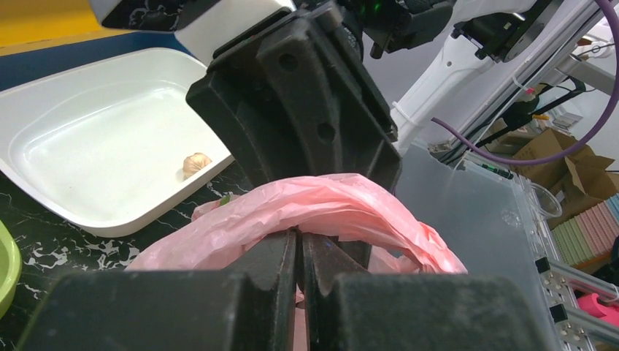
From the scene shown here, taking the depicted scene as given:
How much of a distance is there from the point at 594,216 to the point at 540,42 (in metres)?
1.91

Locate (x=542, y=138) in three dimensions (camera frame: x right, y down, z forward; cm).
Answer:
(181.6, -30.3, 237.0)

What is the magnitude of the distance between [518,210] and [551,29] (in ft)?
1.41

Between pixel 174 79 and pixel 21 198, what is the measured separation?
1.088 feet

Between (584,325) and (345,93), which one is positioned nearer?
(345,93)

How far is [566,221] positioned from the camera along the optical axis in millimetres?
2069

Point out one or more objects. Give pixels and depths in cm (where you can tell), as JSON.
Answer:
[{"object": "handle", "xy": [328, 204], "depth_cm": 10.0}, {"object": "small tan bulb", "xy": [195, 164]}]

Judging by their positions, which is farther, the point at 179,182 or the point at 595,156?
the point at 595,156

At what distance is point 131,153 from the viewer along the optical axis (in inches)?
20.67

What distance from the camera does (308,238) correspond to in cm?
10.4

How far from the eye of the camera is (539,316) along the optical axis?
61.1cm

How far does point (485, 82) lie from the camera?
27.91 inches

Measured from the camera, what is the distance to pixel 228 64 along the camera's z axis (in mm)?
145

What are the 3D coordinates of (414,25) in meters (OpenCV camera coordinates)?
(0.077, -0.106, 0.217)

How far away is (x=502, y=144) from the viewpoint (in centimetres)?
251.3

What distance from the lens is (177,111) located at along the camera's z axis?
61.6cm

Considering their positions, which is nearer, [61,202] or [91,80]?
[61,202]

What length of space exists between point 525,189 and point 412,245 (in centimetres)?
98.1
